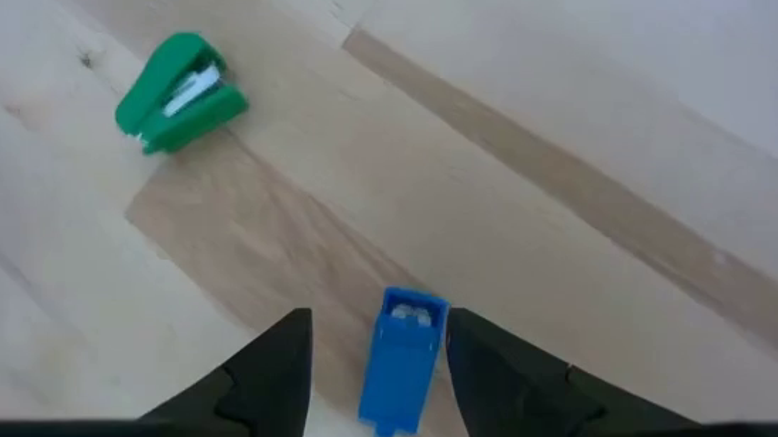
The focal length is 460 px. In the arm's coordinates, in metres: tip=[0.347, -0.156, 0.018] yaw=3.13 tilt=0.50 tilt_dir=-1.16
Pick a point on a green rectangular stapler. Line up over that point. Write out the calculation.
Green rectangular stapler: pixel (182, 100)
Where the gripper would land: (386, 325)
Error right in the image ≈ -0.066 m
Error up in the image ≈ 0.069 m
Image right, in the arm's axes = (cos(yaw), sin(yaw)) = (cos(3.13), sin(3.13)) = (-1.000, 0.012)
Image up, in the arm's axes = (-sin(yaw), cos(yaw)) = (-0.012, -1.000)
Move = error right × image right + error up × image up = -0.066 × (-1.000, 0.012) + 0.069 × (-0.012, -1.000) = (0.065, -0.070) m
Goal = tip + move = (0.347, -0.156) + (0.065, -0.070) = (0.412, -0.226) m
Length of the move = √(0.065² + (-0.070)²) = 0.096 m
Lined up before moving (within 0.02 m)? 0.096 ≥ 0.02, so no
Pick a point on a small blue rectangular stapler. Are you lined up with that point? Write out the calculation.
Small blue rectangular stapler: pixel (415, 311)
Where the gripper would land: (386, 325)
Error right in the image ≈ 0.006 m
Error up in the image ≈ 0.003 m
Image right, in the arm's axes = (cos(yaw), sin(yaw)) = (cos(3.13), sin(3.13)) = (-1.000, 0.012)
Image up, in the arm's axes = (-sin(yaw), cos(yaw)) = (-0.012, -1.000)
Move = error right × image right + error up × image up = 0.006 × (-1.000, 0.012) + 0.003 × (-0.012, -1.000) = (-0.006, -0.003) m
Goal = tip + move = (0.347, -0.156) + (-0.006, -0.003) = (0.341, -0.159) m
Length of the move = √((-0.006)² + (-0.003)²) = 0.007 m
Lined up (within 0.02 m)? 0.007 < 0.02, so yes
